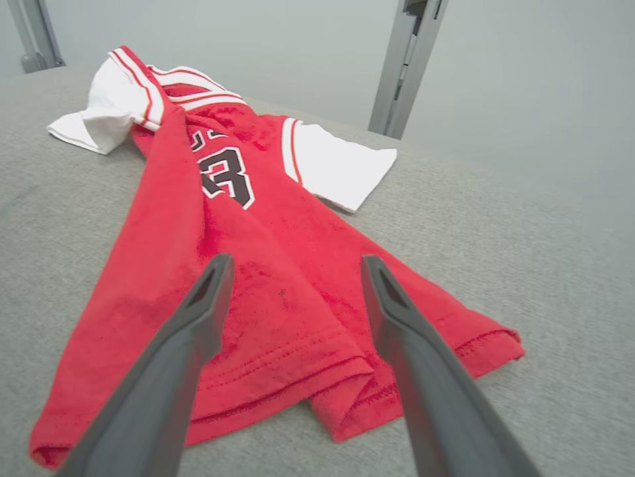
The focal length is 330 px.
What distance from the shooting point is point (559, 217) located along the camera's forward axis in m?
0.325

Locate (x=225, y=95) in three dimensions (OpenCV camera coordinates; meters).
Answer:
(-0.098, -0.152, 0.337)

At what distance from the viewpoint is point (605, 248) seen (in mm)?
298

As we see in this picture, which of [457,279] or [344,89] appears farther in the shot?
[344,89]

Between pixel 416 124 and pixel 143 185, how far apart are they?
1.965 feet

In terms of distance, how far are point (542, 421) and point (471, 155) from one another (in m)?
0.600

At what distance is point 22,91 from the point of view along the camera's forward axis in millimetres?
381

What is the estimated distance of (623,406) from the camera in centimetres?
18.7

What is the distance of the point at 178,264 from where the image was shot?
6.94 inches

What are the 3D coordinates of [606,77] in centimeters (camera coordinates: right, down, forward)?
(45.7, -25.4, 53.7)

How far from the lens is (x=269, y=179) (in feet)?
0.835

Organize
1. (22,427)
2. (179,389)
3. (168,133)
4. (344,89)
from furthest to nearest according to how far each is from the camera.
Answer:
(344,89) → (168,133) → (22,427) → (179,389)

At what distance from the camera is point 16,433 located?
0.138 meters

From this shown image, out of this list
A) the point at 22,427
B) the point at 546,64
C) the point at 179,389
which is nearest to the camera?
the point at 179,389

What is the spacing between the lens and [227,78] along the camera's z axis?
771 millimetres

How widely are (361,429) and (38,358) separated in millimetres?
173

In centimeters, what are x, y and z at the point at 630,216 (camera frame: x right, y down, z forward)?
(32.9, -2.3, 36.3)

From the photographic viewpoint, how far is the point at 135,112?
0.905 ft

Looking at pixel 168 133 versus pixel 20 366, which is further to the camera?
pixel 168 133

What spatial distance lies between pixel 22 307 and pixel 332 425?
0.191m

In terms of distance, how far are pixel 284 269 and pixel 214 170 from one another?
0.123m

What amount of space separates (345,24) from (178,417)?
71.8 cm
